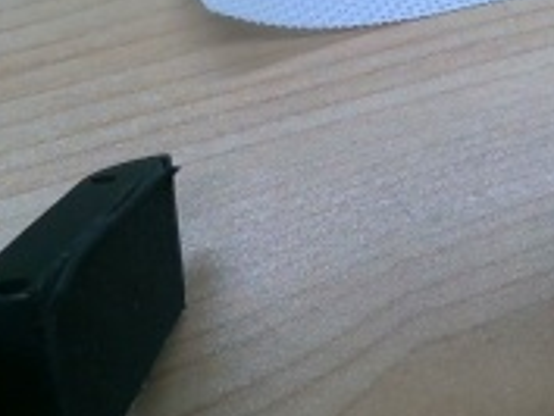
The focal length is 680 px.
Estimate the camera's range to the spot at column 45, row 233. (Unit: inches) 3.0 inches.
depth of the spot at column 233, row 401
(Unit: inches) 3.9 inches.
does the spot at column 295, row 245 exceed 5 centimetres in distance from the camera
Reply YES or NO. YES.
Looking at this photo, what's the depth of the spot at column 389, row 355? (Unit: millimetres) 101 millimetres.
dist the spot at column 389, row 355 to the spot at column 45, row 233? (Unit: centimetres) 5.2 centimetres.
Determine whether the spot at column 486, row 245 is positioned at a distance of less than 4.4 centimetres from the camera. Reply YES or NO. NO.
